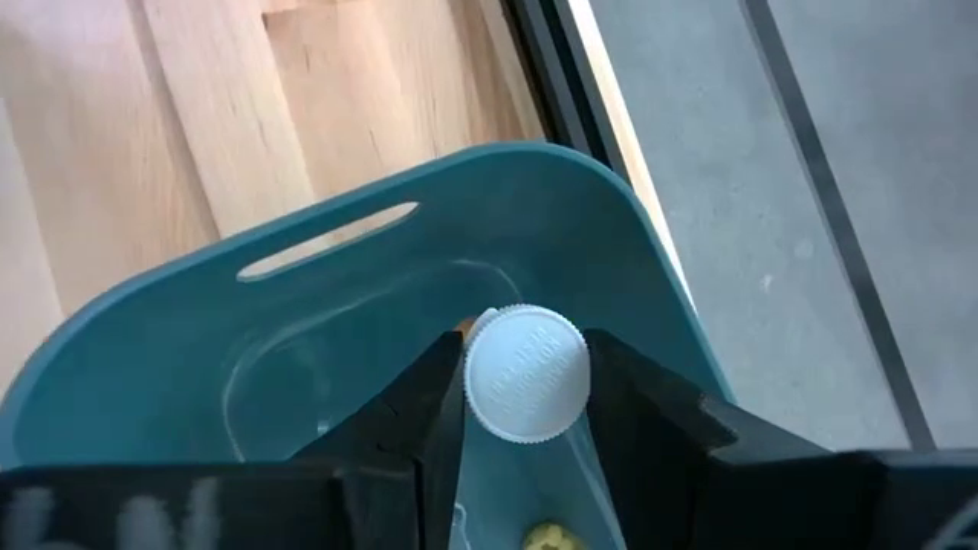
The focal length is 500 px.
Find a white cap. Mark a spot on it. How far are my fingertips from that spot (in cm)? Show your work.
Where the fingertips would meet: at (534, 356), depth ≈ 10.9 cm
White cap: at (527, 361), depth ≈ 9.5 cm
Ahead = object depth − fingertip depth = 9.5 − 10.9 = -1.4 cm
Right of the fingertips ≈ -0.3 cm
Down from the fingertips ≈ -0.1 cm
Total distance = √(ahead² + right² + down²) = √((-1.4)² + (-0.3)² + (-0.1)²) = 1.4 cm
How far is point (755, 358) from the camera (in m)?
1.085
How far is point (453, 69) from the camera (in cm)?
19.9
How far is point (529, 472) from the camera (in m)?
0.182
